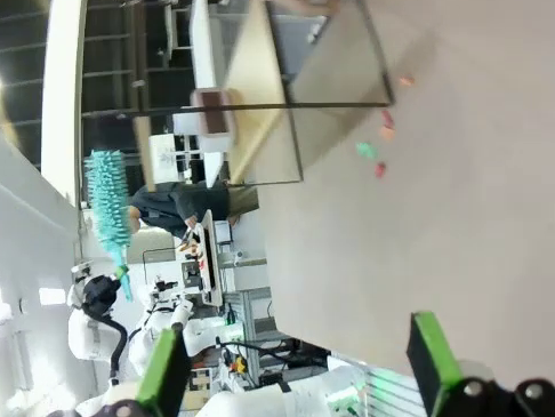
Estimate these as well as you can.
I'd like the distance from the camera to the shelf seen at (x=272, y=75). In cm, please. Answer: 51.9 cm
Give me the range from the camera to point (x=257, y=46). In cm, please. Answer: 57.2 cm
Estimate the camera's range to point (x=423, y=231). In cm, please. Answer: 50.9 cm
What's the distance from my viewpoint to point (x=498, y=301), in cm? Answer: 38.3 cm
